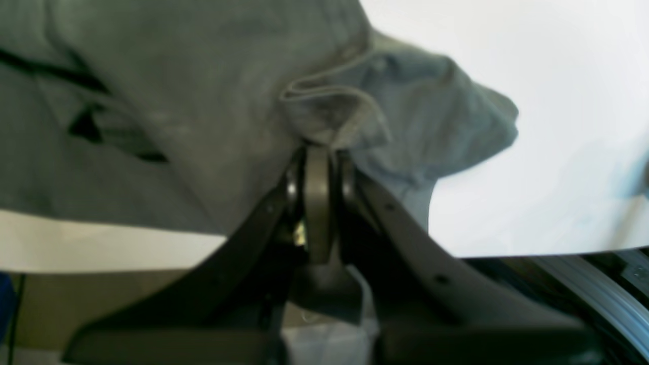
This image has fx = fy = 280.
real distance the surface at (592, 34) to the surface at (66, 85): 0.326 metres.
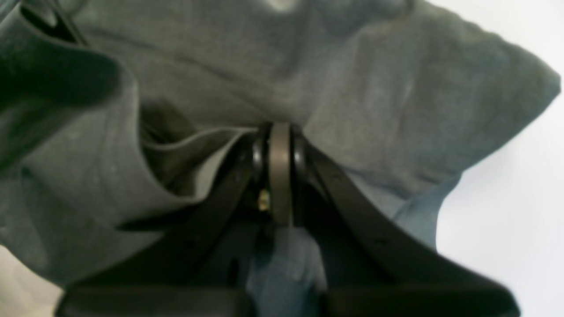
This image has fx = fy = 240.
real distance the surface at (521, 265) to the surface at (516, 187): 0.051 metres.
